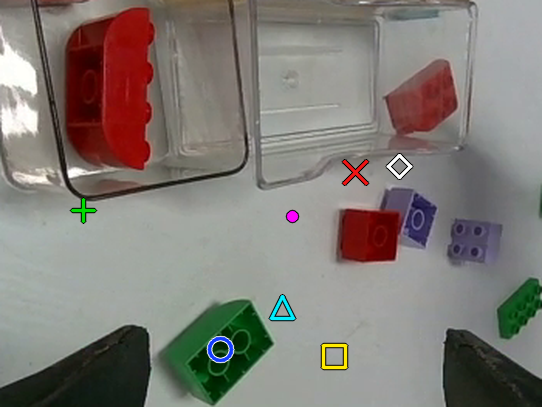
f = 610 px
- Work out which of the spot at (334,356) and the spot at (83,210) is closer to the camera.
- The closer one is the spot at (83,210).
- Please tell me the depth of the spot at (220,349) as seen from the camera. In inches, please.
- About 11.9 inches.
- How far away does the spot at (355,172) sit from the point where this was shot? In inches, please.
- 15.3 inches or so.
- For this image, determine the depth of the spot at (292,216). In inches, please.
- It's 14.0 inches away.
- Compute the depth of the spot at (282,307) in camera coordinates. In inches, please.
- That's 14.0 inches.
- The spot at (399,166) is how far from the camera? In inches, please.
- Looks like 16.5 inches.
